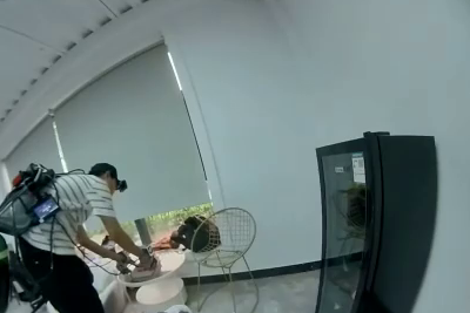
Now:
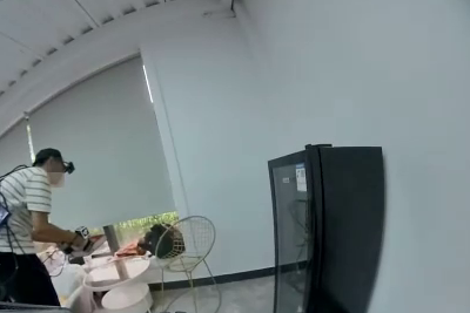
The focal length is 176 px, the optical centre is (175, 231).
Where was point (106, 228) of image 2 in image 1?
[137, 221]
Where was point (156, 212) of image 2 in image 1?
[189, 205]
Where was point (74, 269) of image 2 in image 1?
[106, 263]
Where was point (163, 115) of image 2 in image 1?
[195, 102]
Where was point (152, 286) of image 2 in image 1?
[186, 281]
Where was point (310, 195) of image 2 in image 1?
[369, 185]
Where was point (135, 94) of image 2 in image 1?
[162, 83]
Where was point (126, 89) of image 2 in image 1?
[152, 79]
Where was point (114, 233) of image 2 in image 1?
[146, 227]
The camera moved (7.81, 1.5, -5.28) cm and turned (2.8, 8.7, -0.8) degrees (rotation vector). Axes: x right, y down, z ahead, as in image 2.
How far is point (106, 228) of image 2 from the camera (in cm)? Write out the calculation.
Match in image 1: (137, 221)
Lens distortion: small
Without the rotation = (137, 221) rotated by (-2.8, -8.7, 0.8) degrees = (108, 229)
Parallax in x = 108 - 106 = 2 px, too small to triangulate
Estimated depth: about 198.3 cm
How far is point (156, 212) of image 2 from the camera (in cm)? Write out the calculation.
Match in image 1: (189, 205)
Lens distortion: small
Without the rotation = (189, 205) rotated by (-2.8, -8.7, 0.8) degrees = (163, 214)
Parallax in x = 163 - 156 = 7 px, too small to triangulate
Estimated depth: about 178.1 cm
